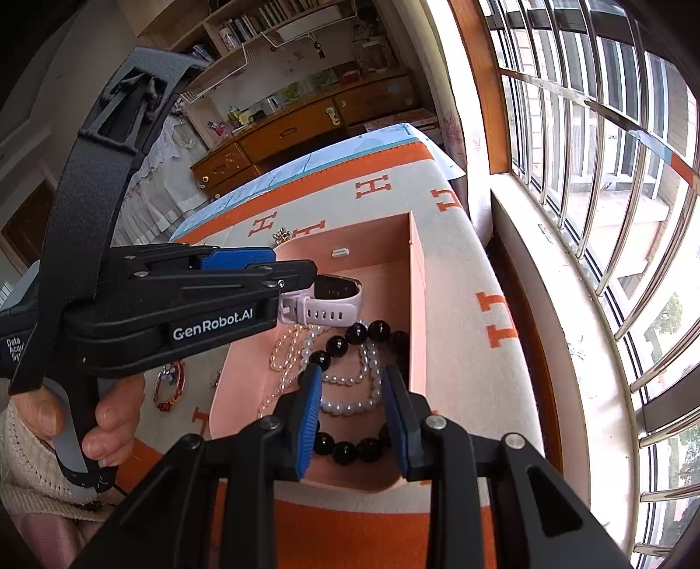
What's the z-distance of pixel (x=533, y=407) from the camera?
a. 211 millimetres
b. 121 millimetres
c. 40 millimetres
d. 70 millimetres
b
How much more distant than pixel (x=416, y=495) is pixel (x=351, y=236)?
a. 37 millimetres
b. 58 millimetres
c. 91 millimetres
c
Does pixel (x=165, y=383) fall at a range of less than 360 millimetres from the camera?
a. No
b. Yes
b
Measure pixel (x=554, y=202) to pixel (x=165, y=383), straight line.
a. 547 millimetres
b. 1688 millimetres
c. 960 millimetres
c
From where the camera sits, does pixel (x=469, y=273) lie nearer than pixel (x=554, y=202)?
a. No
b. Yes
b
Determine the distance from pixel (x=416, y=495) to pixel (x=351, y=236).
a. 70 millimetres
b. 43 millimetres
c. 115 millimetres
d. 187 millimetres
d
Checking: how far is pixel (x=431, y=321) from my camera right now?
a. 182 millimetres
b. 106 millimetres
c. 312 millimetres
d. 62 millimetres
a
